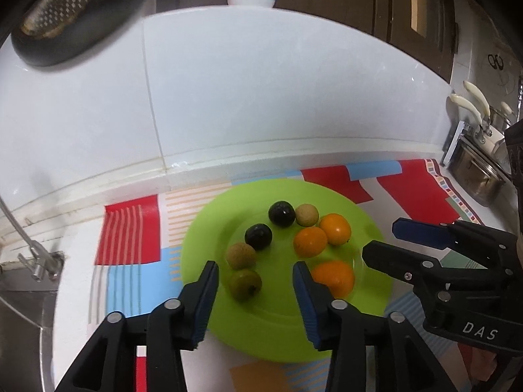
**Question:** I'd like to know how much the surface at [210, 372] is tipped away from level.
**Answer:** Approximately 0 deg

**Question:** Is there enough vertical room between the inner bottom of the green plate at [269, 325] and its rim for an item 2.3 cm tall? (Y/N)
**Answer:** N

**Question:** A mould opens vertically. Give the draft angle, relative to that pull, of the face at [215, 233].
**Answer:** Approximately 73 deg

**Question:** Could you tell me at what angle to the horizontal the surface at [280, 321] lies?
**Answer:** Approximately 23 deg

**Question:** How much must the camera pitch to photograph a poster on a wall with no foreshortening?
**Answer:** Approximately 41 deg

